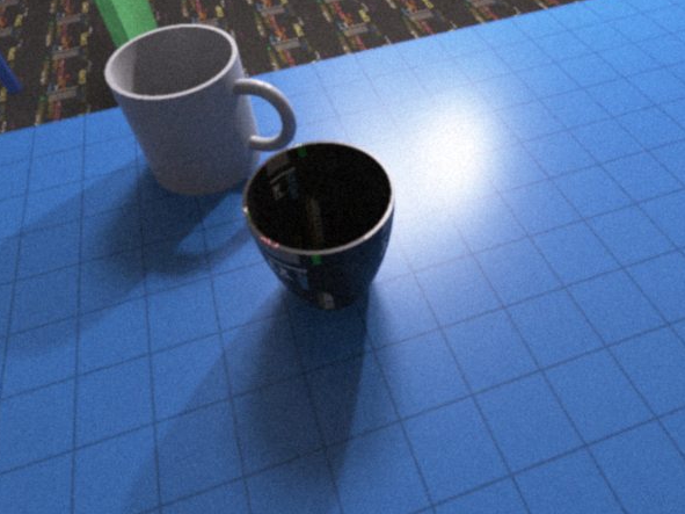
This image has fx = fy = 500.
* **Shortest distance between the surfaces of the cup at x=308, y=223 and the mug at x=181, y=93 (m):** 0.057
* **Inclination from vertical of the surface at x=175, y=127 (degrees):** 0
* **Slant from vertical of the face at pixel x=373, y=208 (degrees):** 10
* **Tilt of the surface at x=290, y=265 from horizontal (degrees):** 87
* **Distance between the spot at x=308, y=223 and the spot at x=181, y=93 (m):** 0.107
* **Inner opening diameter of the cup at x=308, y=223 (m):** 0.072
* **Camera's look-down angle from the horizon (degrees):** 55
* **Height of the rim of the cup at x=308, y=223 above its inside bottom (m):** 0.075
